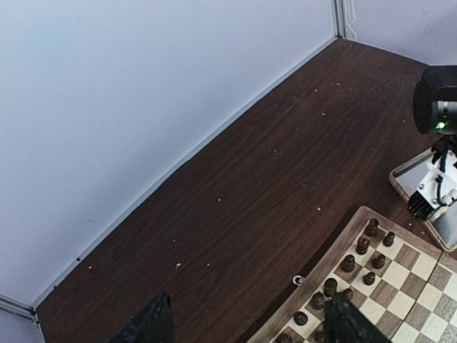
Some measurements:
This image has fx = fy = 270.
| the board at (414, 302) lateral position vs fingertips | right 21.4 cm |
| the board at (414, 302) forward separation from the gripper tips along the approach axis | 11.6 cm |
